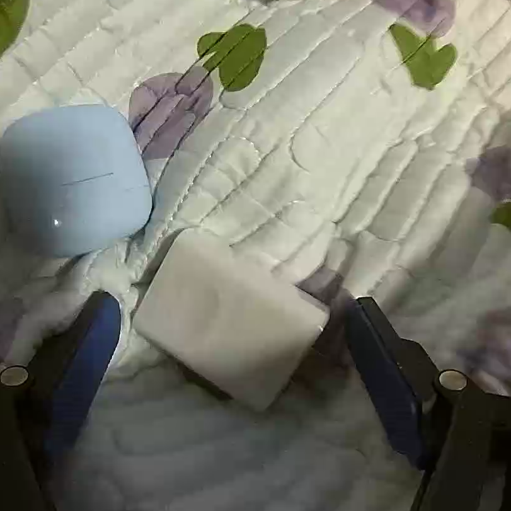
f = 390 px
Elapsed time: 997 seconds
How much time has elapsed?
The elapsed time is 997 seconds.
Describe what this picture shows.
Two dark gripper fingers are on either side of a white block on a quilted white fabric with purple and green shapes, with a light blue rounded case nearby.
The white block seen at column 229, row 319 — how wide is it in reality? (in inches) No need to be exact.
About 2in, judging by the image.
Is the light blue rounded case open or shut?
The light blue case is shut.
